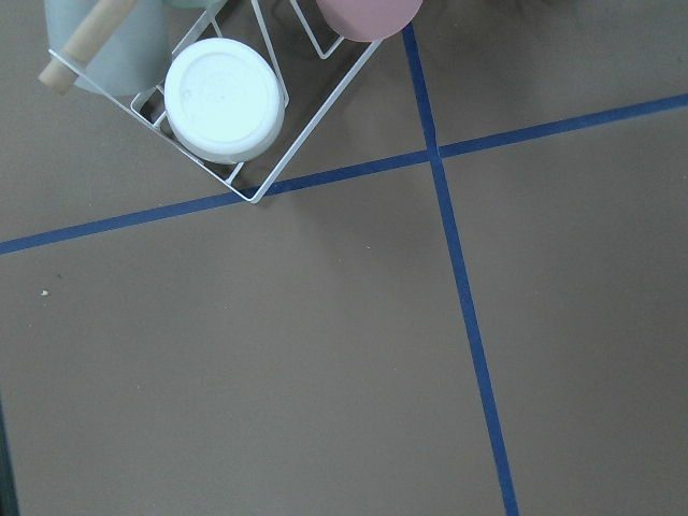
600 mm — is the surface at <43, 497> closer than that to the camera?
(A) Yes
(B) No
(A)
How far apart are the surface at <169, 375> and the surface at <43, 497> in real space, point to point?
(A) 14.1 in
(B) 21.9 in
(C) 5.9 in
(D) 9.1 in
(C)
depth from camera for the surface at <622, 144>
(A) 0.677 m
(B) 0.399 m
(B)
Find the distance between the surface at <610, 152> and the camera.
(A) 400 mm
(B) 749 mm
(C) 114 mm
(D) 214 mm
(A)
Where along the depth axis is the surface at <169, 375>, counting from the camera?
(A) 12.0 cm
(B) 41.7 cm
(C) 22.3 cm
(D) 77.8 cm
(B)
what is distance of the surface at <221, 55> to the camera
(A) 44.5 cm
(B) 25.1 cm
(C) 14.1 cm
(B)
